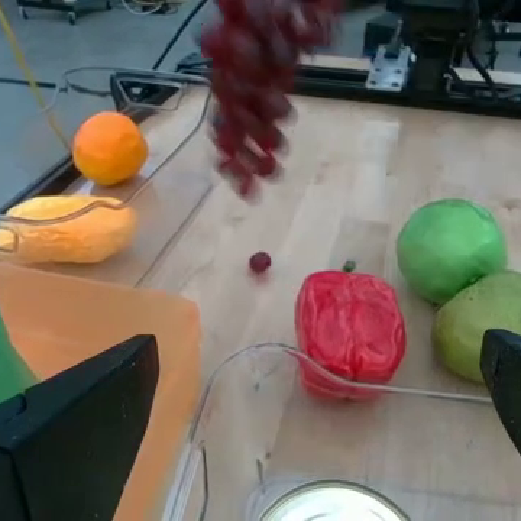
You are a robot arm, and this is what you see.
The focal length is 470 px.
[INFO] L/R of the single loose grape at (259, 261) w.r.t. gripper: Left.
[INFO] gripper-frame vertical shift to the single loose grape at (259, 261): Down by 8.0 centimetres.
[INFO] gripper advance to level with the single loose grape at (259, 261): 28.7 centimetres.
